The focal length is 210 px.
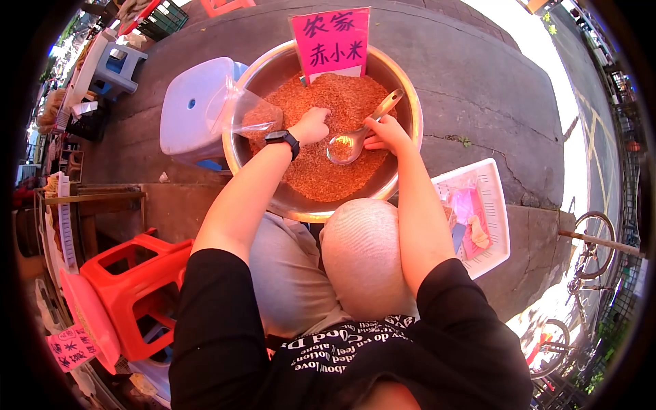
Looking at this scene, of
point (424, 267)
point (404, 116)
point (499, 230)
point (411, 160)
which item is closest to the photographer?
point (424, 267)

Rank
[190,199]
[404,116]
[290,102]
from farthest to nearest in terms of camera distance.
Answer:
[190,199]
[290,102]
[404,116]

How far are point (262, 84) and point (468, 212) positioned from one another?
29.78 inches

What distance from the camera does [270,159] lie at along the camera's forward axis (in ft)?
0.927

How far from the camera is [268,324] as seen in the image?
32.7cm

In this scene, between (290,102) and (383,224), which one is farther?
(290,102)

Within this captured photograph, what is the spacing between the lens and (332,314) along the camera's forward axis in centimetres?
37.2

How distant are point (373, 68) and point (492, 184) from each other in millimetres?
530

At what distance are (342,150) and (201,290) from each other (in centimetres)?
38.3

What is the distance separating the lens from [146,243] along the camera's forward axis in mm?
515

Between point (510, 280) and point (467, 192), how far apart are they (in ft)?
1.761

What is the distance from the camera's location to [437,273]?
0.712ft

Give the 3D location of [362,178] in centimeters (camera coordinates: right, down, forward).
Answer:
(6.7, -6.2, 47.7)

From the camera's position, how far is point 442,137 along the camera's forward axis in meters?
0.794

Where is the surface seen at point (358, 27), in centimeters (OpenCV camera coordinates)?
(4.9, -34.2, 29.4)

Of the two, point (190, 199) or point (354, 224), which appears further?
point (190, 199)

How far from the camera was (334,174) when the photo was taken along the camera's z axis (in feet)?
1.527

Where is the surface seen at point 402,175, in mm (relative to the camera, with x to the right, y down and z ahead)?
(117, -51, 337)

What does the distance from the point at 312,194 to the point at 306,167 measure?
6.2 centimetres

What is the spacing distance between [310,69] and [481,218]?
728 mm

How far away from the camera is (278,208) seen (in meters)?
0.402

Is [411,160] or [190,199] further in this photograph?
[190,199]

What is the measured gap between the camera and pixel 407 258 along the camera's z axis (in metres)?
0.269
